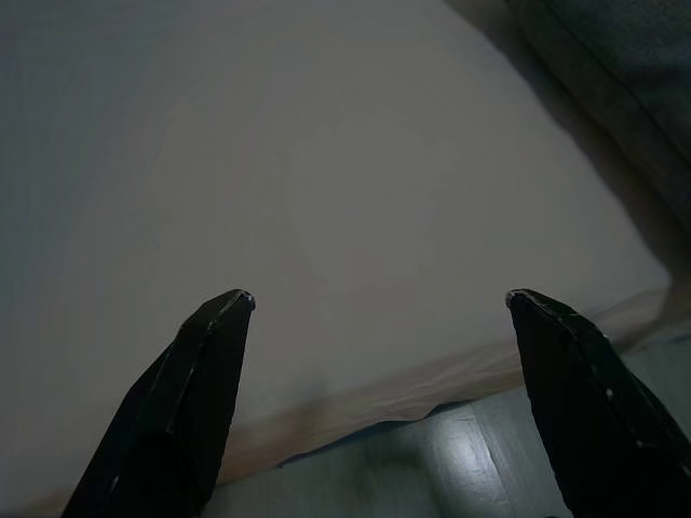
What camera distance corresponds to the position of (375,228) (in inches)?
14.47

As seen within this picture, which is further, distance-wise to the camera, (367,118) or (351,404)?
(367,118)

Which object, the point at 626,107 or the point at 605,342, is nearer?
the point at 605,342

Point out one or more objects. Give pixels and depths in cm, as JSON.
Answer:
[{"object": "pillow", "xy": [627, 77], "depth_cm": 32.9}]

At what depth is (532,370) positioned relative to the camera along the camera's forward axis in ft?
0.33

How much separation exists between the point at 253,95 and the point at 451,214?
23.9 centimetres

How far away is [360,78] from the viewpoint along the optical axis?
0.46m

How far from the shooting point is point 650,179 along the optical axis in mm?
334

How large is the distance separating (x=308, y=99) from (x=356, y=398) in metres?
0.29

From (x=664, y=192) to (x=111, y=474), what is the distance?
0.38 metres

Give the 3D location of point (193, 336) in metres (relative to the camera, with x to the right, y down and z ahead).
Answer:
(-0.029, 0.015, 0.083)

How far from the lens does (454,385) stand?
33.3 centimetres

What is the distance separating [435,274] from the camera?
0.35 metres

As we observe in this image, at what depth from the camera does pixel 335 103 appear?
44.4 centimetres

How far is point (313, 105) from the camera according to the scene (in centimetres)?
44.3

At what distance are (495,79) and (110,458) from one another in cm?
48.0

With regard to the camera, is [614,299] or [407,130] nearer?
[614,299]

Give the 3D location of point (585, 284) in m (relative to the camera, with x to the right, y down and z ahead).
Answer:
(0.185, 0.023, 0.344)
